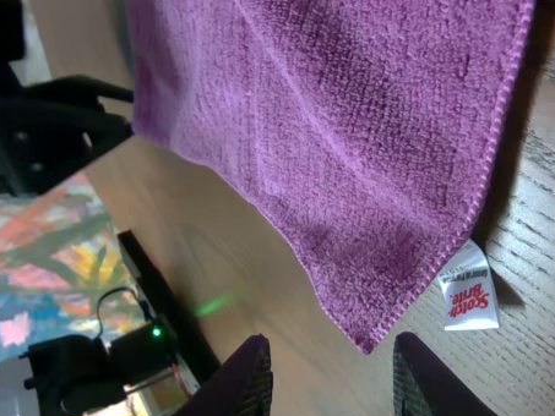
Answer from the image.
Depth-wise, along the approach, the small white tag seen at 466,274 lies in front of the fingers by 4.5 cm.
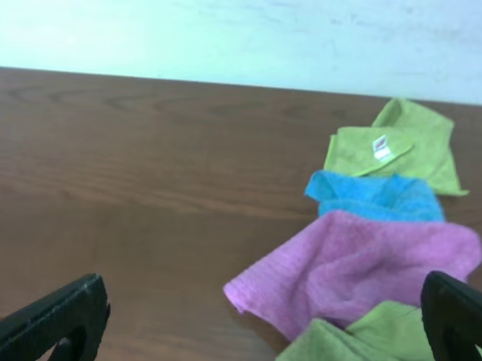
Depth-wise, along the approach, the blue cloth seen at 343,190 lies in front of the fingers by 30.2 cm.
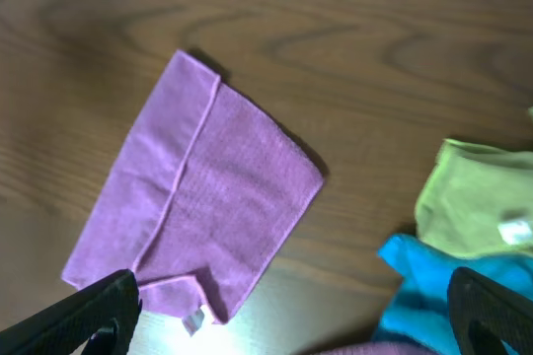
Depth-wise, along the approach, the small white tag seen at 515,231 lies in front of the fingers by 16.4 cm.
